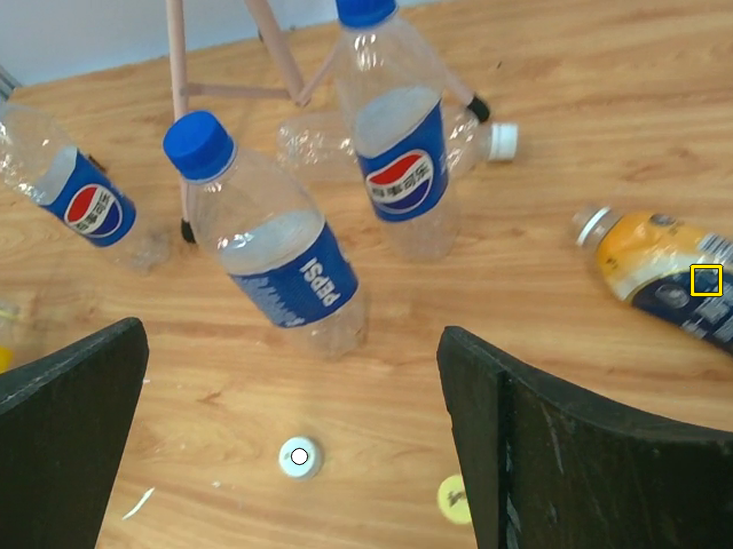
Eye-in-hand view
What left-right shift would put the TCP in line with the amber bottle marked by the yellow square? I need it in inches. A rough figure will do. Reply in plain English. Approximately 9in right.
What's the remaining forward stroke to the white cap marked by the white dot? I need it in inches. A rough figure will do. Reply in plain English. 2in or so.
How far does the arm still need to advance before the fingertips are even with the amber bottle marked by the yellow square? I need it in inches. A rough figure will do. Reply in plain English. 4in in the pointing direction.
